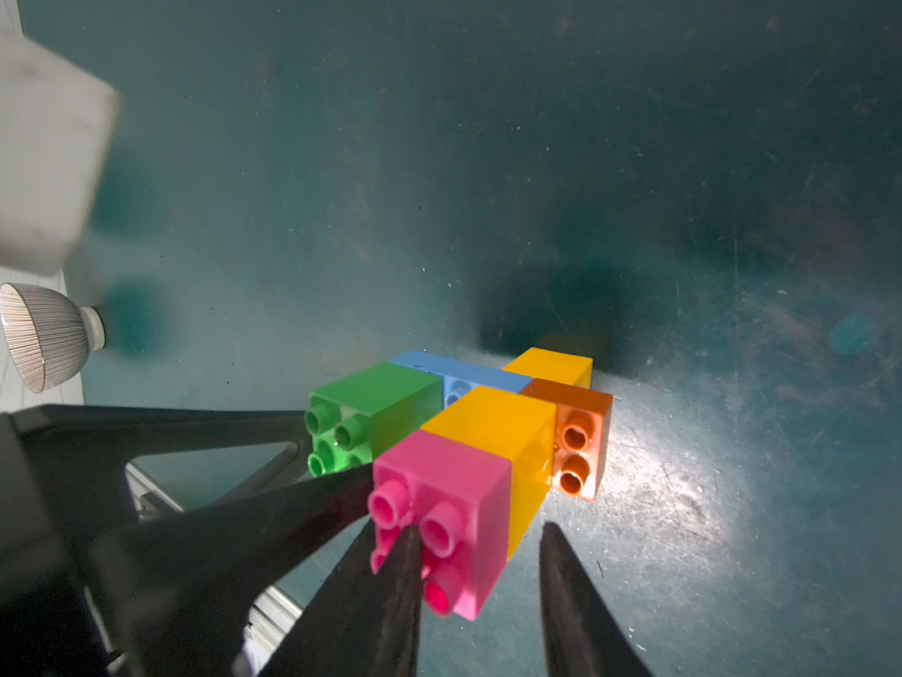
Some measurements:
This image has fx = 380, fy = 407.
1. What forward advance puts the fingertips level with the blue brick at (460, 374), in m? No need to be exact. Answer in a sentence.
I'd say 0.07 m.
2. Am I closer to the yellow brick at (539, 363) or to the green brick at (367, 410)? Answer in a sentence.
The green brick is nearest.
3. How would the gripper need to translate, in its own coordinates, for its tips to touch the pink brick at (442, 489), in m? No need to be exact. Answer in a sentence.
The pink brick at (442, 489) is 0.01 m left, 0.02 m up and 0.00 m back.
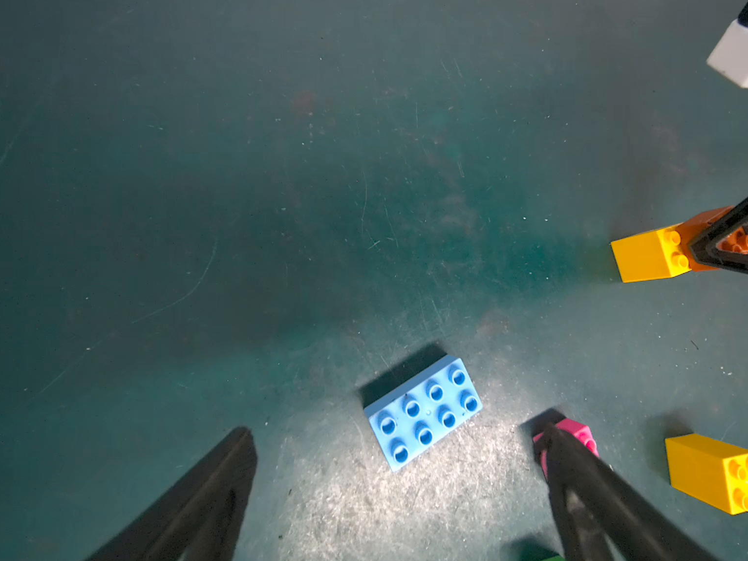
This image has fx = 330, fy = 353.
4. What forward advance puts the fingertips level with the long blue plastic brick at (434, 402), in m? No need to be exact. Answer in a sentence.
I'd say 0.07 m.
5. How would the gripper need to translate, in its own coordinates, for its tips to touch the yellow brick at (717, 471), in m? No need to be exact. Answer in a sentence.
The yellow brick at (717, 471) is 0.21 m right, 0.12 m down and 0.07 m forward.
